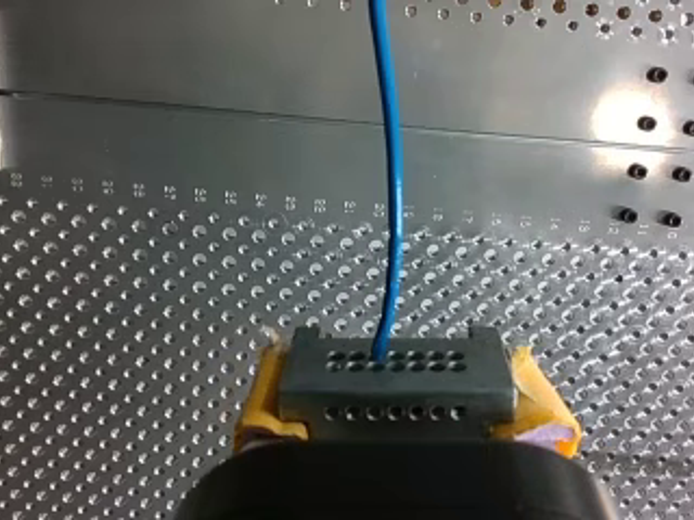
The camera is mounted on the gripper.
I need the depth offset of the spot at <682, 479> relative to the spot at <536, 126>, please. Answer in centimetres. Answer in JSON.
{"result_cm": 6.8}
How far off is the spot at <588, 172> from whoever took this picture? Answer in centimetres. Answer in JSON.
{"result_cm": 42.6}
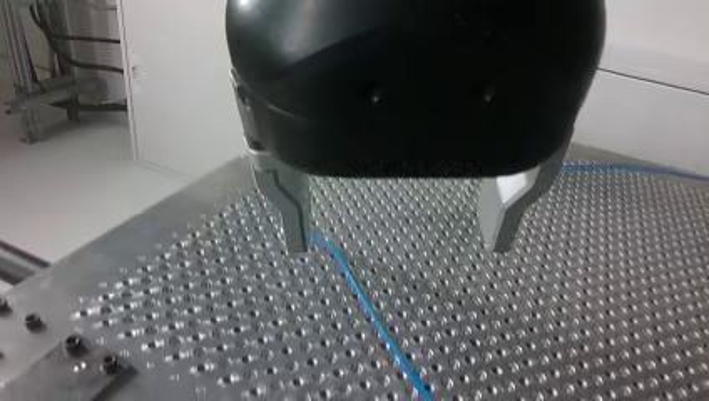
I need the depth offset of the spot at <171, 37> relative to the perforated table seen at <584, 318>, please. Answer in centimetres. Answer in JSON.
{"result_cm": 113.5}
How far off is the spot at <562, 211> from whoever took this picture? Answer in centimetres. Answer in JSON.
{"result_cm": 59.6}
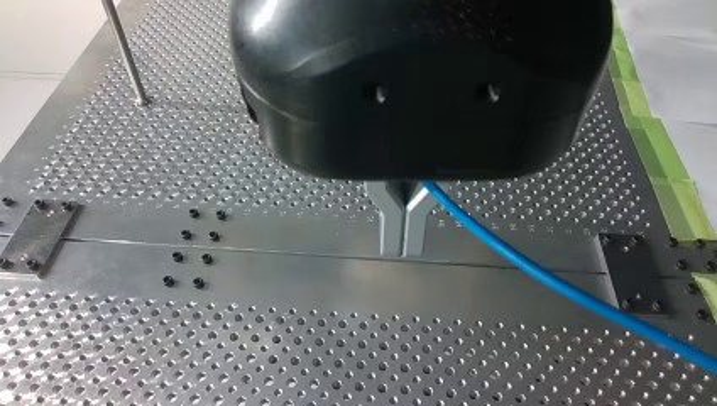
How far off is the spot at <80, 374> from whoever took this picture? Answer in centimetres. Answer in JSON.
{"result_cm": 45.3}
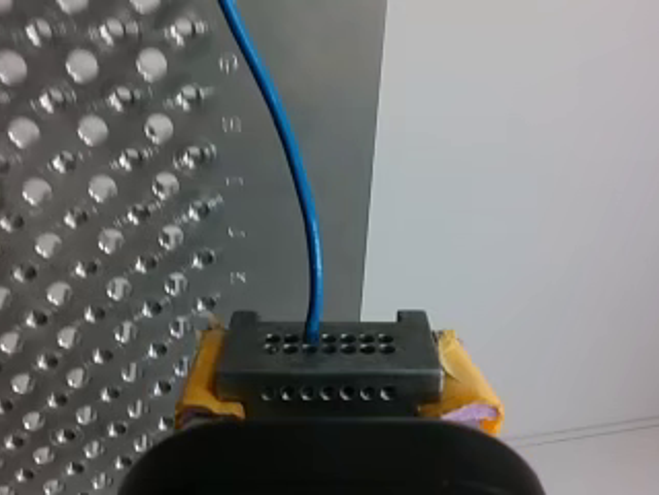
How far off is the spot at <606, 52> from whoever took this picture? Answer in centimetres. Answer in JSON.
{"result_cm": 86.3}
